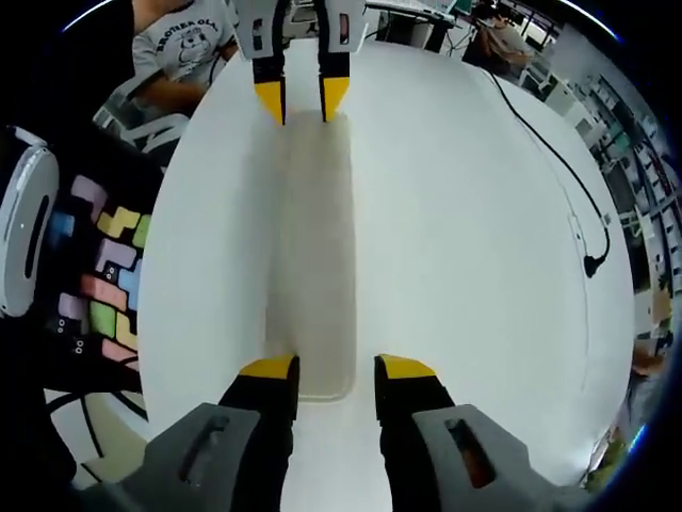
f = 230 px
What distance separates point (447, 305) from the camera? 16.5 centimeters.
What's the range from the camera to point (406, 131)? 22.0 centimeters.
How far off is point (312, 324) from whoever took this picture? 13.0 centimeters.
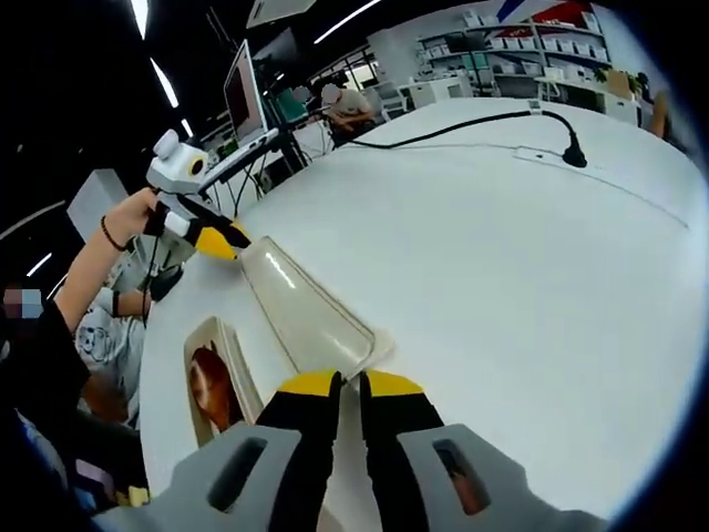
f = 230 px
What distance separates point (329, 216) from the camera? 28.0 centimeters.
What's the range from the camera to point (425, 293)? 14.8 centimeters.
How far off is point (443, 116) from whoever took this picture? 48.5 centimeters.
